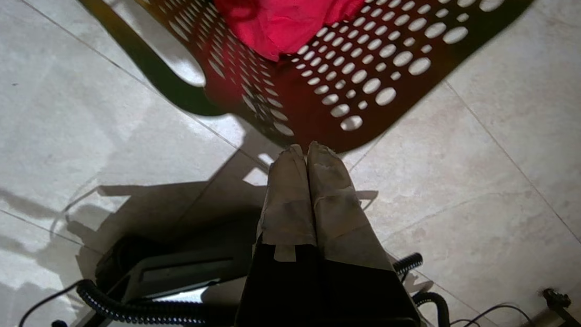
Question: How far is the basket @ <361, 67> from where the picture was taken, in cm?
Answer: 38.1 centimetres

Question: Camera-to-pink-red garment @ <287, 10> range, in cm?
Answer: 42.6 centimetres

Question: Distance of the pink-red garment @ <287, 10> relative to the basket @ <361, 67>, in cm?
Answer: 12.7 centimetres

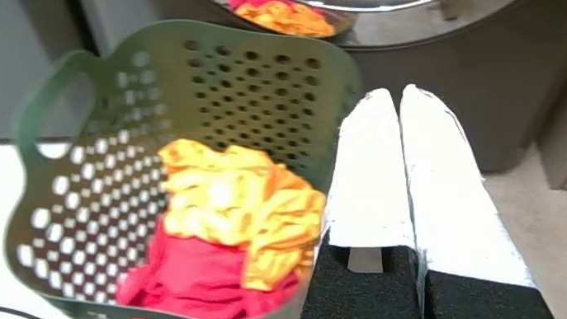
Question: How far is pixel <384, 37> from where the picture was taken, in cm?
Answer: 64.0 centimetres

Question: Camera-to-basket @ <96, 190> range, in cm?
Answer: 65.2 centimetres

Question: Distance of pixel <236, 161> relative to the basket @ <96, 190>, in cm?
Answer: 22.0 centimetres

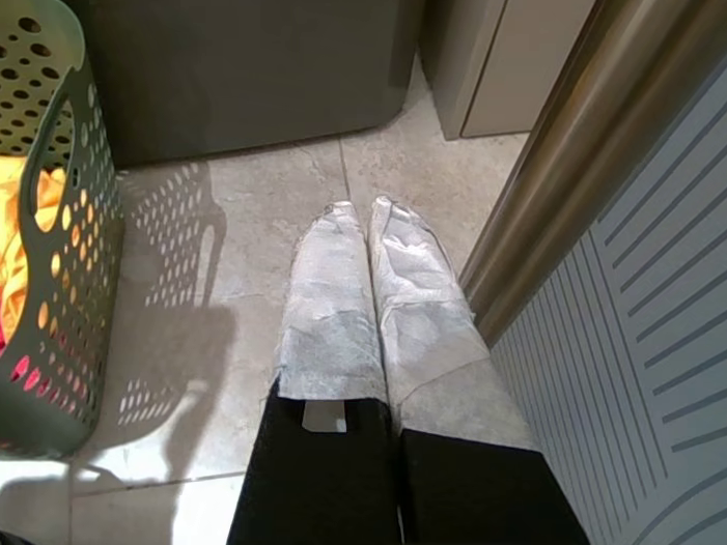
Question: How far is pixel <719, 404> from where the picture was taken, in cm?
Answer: 24.7 centimetres

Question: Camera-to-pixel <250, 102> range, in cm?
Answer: 73.3 centimetres

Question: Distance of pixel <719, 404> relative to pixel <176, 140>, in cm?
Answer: 65.6 centimetres

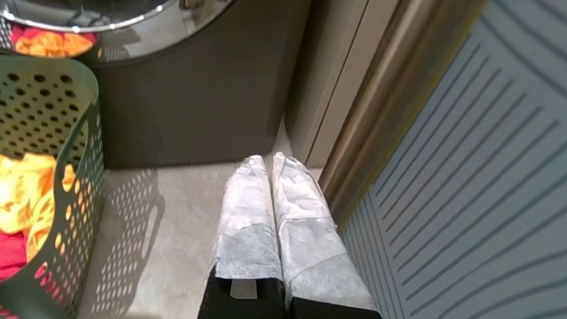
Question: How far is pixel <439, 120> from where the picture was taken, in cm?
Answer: 28.5 centimetres

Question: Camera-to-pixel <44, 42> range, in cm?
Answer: 56.2 centimetres

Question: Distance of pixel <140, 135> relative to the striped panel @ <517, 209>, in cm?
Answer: 66.8 centimetres

